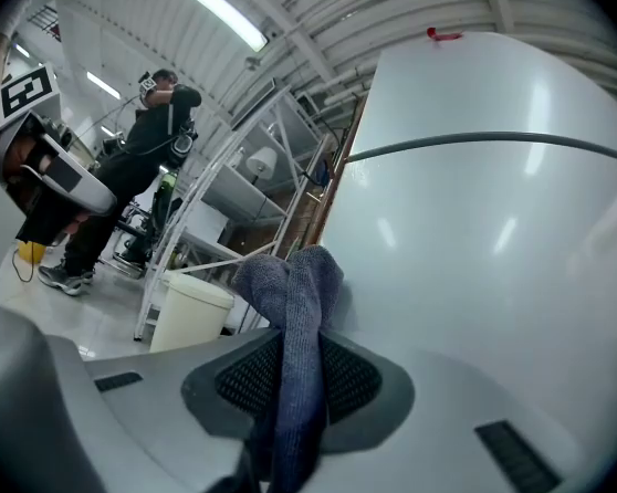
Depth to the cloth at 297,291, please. ~10.1 cm.
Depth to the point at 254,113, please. ~202.4 cm.
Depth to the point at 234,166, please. ~96.5 cm.
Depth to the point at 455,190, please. ~10.0 cm.
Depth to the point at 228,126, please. ~240.1 cm.
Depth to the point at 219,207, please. ~143.0 cm.
